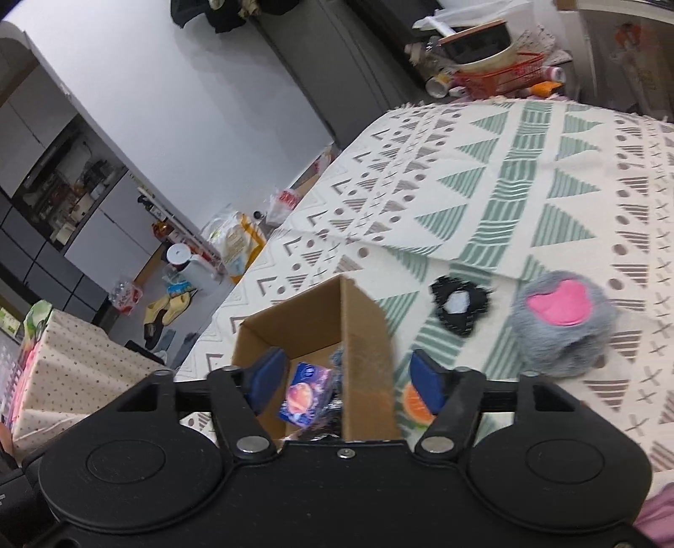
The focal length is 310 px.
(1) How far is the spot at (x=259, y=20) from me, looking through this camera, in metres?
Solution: 1.149
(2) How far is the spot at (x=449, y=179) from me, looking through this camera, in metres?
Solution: 0.456
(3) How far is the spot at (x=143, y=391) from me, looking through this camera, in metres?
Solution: 0.071
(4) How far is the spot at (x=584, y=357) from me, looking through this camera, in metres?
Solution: 0.195
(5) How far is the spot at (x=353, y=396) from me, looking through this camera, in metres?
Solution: 0.221
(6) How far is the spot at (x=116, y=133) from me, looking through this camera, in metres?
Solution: 0.958
